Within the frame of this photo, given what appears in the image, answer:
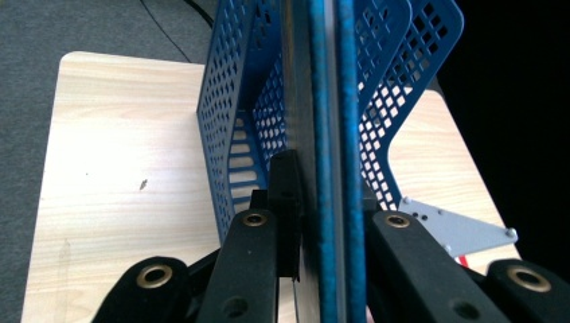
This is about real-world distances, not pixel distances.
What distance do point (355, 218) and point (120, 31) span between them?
56.78 inches

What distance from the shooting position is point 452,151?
654 mm

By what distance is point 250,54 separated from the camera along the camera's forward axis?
0.384 m

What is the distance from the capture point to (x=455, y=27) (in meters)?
0.327

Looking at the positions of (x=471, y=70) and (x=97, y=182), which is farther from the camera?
(x=471, y=70)

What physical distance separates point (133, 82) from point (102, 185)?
0.170 m

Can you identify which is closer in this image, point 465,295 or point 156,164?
point 465,295

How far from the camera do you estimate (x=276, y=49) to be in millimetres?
379

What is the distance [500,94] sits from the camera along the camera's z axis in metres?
1.251

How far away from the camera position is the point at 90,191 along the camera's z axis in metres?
0.362

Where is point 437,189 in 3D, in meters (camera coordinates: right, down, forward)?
(0.307, 0.055, 0.584)

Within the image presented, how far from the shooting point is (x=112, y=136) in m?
0.400

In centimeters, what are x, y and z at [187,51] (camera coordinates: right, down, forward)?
(-42.7, -48.3, 128.3)

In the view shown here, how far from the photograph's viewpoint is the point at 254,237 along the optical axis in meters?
0.069

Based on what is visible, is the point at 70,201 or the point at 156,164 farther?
the point at 156,164

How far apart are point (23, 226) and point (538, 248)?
171.1cm

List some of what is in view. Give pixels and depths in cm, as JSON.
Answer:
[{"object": "book", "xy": [332, 135], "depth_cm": 6.3}, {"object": "file rack", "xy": [222, 121], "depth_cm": 33.8}]

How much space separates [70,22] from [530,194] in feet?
6.264
